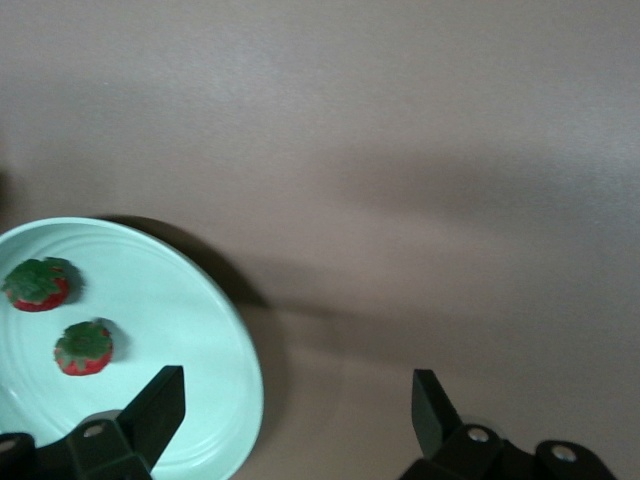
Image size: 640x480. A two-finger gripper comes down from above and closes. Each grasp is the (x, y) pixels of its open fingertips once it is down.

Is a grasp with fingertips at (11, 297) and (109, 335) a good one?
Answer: No

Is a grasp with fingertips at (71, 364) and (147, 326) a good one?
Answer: Yes

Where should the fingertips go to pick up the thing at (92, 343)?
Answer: [[95, 305], [108, 368]]

